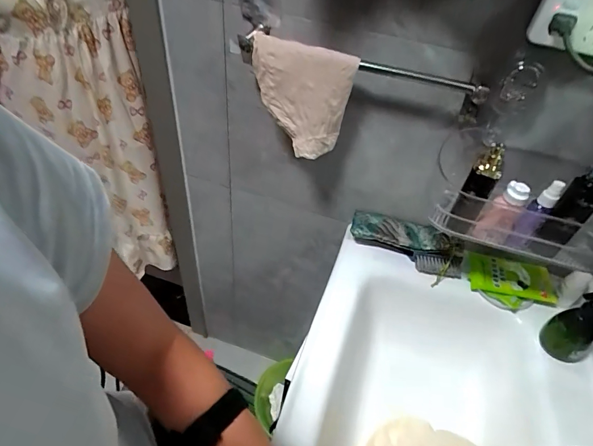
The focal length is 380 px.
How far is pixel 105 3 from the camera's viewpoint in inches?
31.80

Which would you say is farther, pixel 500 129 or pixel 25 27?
pixel 25 27

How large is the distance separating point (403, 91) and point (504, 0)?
175 mm

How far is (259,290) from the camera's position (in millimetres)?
1103

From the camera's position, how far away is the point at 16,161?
190mm

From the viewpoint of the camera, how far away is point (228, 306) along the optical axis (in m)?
1.203

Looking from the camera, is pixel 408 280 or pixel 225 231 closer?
pixel 408 280

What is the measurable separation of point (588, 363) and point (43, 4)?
3.874 feet

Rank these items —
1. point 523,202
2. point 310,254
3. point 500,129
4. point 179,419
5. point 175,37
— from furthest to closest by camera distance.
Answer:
point 310,254 > point 175,37 > point 500,129 > point 523,202 > point 179,419

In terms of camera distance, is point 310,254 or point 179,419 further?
point 310,254

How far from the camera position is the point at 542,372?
64.4 centimetres

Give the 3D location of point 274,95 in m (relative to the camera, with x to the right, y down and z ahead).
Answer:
(-0.038, -0.214, 0.636)

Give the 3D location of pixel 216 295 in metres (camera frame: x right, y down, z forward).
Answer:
(-0.251, 0.228, 1.189)

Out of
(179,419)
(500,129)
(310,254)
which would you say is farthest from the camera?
(310,254)

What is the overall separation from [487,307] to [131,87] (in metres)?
0.910

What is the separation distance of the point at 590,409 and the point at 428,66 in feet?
2.003

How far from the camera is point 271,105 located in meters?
0.651

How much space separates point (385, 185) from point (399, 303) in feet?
0.784

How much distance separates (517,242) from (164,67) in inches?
27.85

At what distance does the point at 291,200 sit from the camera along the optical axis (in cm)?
85.7

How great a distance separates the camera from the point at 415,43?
1.873 ft

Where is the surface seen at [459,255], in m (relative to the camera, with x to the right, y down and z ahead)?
(0.325, 0.064, 0.751)

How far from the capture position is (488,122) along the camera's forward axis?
62.0 centimetres
